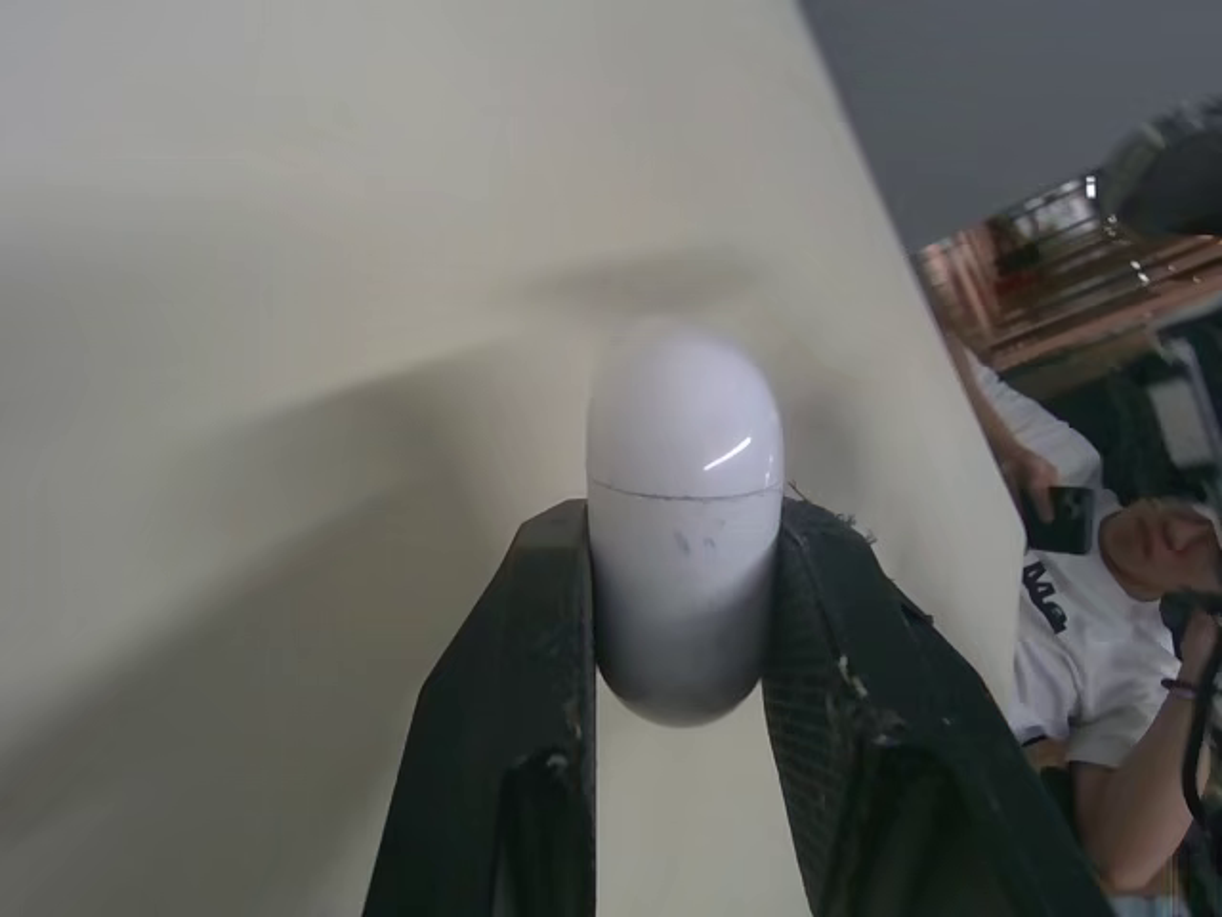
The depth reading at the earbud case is 7.4 cm.
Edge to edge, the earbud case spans 2.0 cm.
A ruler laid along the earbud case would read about 4.3 cm.
